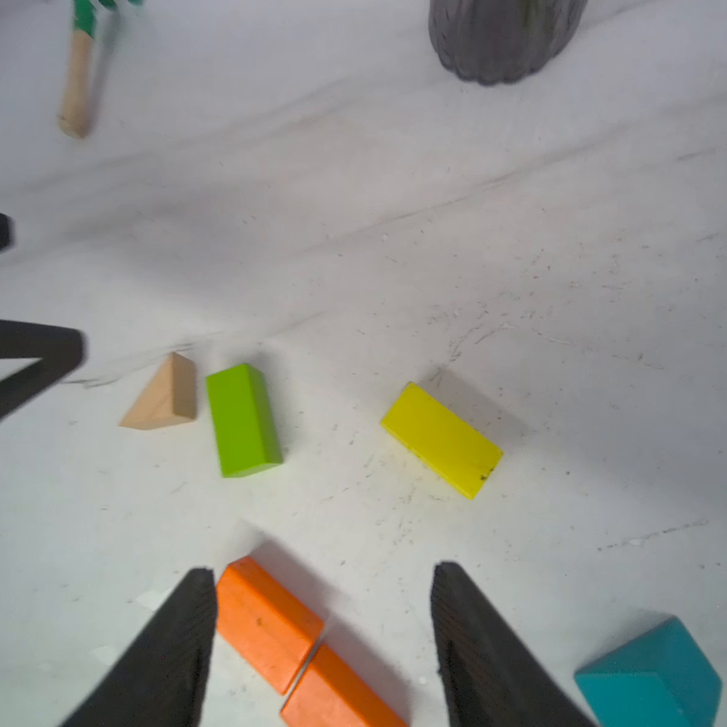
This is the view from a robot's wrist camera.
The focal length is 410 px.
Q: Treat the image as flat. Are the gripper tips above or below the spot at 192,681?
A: above
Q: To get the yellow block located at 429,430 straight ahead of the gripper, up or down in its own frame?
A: down
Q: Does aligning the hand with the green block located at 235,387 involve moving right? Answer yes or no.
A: no
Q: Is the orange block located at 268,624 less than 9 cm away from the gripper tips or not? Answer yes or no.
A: no
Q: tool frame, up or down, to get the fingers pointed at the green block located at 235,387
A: down
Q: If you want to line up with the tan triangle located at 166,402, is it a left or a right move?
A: left
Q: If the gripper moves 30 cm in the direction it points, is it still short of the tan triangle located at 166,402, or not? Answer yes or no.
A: no
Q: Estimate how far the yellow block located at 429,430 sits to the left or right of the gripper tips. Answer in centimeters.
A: right 5.9 cm
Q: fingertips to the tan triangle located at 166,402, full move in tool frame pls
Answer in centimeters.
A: left 10.0 cm, down 5.5 cm and forward 15.9 cm
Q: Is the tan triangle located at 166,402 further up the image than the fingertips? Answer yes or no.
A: yes
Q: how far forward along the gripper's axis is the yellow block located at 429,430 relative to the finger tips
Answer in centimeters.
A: approx. 12.0 cm
